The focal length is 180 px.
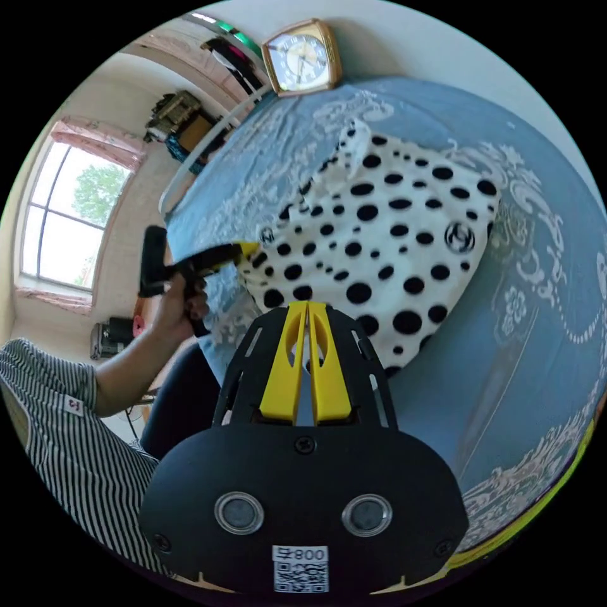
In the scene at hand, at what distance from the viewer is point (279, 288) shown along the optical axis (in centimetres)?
33.4

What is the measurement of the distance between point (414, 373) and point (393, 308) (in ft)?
0.328

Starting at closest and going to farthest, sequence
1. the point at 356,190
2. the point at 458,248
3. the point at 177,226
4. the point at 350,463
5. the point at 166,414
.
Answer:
the point at 350,463 < the point at 458,248 < the point at 356,190 < the point at 166,414 < the point at 177,226

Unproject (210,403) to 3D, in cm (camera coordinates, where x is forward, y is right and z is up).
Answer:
(42.3, -27.4, -27.2)

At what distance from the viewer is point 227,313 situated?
0.417 metres

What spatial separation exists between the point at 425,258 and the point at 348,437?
0.269 m

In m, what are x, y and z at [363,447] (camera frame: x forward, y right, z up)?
(0.044, 0.019, -0.044)

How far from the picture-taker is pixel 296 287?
322mm

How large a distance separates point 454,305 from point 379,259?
5.31 inches

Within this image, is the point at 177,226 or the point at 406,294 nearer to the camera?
the point at 406,294

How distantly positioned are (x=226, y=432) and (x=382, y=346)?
0.785ft

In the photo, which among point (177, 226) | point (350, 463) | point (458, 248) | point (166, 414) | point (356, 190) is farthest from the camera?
point (177, 226)

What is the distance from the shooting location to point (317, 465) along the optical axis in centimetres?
4.0

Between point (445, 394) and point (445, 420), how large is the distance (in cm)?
4.2

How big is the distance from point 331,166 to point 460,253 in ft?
1.004

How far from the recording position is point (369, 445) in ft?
0.146

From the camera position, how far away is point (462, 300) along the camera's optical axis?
0.194 meters

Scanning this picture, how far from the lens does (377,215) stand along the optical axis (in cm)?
26.7

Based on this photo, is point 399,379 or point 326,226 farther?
point 326,226

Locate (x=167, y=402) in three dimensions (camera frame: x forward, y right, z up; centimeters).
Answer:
(39.4, -42.1, -28.7)

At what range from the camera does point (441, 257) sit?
0.212 m

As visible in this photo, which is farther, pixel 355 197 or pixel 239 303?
pixel 239 303

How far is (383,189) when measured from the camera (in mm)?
264
